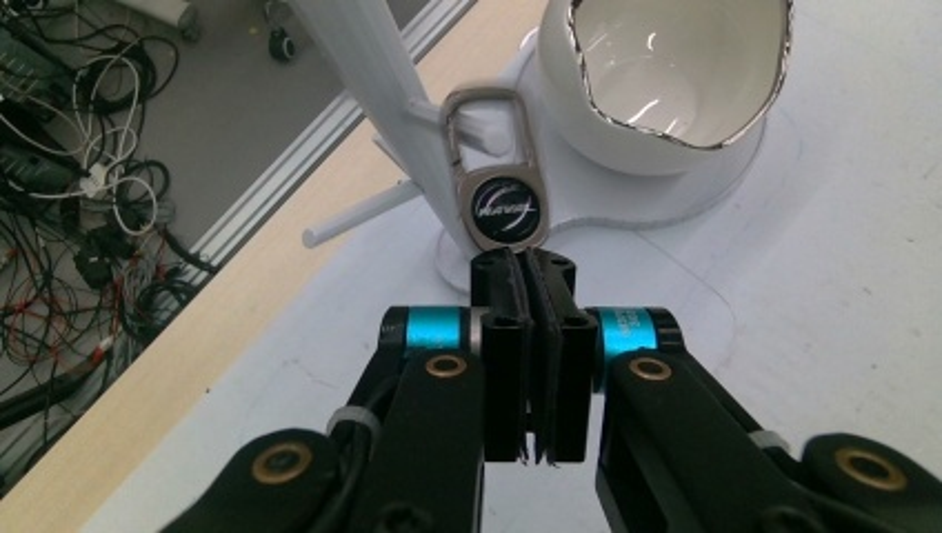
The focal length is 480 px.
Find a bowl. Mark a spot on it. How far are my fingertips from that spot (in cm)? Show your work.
Where the fingertips would meet: pixel (512, 298), depth ≈ 11.4 cm
Bowl: pixel (663, 69), depth ≈ 31.4 cm
Ahead = object depth - fingertip depth = 31.4 - 11.4 = 20.0 cm
Right of the fingertips ≈ 11.6 cm
Down from the fingertips ≈ -13.6 cm
Straight-line distance = √(ahead² + right² + down²) = √(20.0² + 11.6² + (-13.6)²) = 26.8 cm
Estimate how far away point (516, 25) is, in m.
0.383
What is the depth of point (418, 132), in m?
0.155
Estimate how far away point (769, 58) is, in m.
0.260
